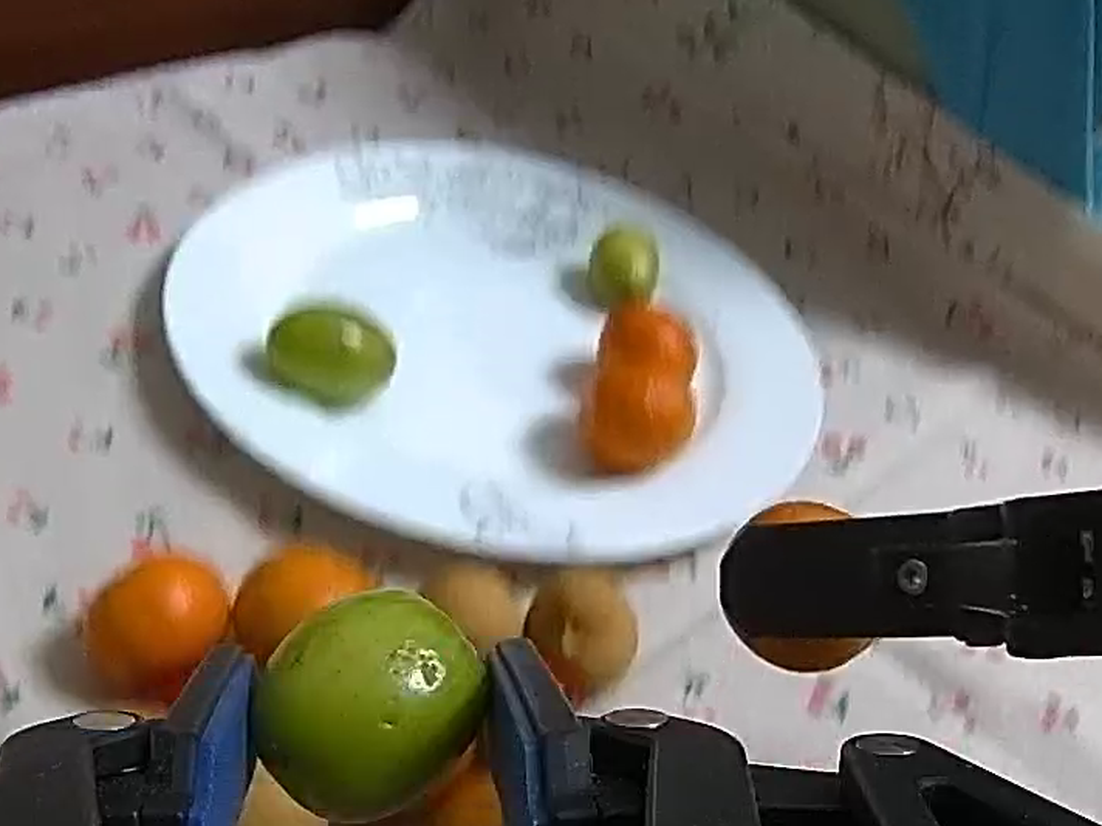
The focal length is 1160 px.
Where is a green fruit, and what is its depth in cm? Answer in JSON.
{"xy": [373, 695], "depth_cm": 14.0}
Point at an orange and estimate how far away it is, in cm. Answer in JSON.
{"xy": [158, 611], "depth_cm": 23.6}
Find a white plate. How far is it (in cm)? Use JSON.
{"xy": [451, 242], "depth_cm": 39.9}
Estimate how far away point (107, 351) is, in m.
0.338
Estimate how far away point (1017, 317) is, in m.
0.374
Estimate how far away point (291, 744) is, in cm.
14.0
